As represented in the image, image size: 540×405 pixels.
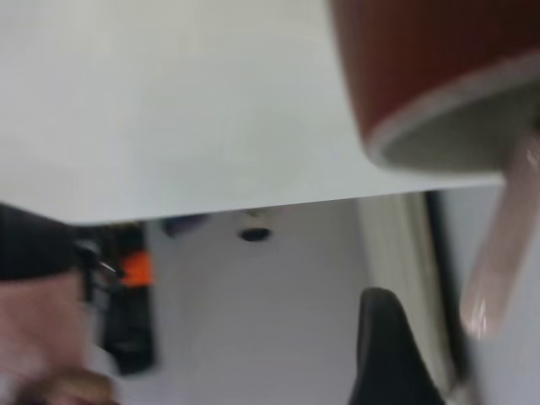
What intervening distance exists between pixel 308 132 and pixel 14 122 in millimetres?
188

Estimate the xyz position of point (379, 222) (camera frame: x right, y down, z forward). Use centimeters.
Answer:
(21.3, 2.8, 106.5)

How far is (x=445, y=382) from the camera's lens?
1020 millimetres

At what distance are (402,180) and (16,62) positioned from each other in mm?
375

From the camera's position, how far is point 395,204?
101.9cm

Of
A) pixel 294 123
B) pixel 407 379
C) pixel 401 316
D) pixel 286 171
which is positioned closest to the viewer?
pixel 407 379

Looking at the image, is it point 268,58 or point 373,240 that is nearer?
point 268,58

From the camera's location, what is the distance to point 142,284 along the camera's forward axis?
1.34 metres

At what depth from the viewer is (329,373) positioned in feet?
4.21

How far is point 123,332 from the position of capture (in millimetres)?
1333

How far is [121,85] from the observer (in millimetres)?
282

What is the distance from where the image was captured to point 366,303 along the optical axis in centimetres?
11.5

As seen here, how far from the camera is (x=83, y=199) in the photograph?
0.48 meters

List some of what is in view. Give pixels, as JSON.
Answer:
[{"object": "pink handle", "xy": [503, 245]}]

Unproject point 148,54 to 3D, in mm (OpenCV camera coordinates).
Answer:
(-63, -76, 255)

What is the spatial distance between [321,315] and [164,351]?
409mm

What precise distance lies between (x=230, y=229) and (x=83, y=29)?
1.12 metres

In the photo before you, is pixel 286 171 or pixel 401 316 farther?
pixel 286 171
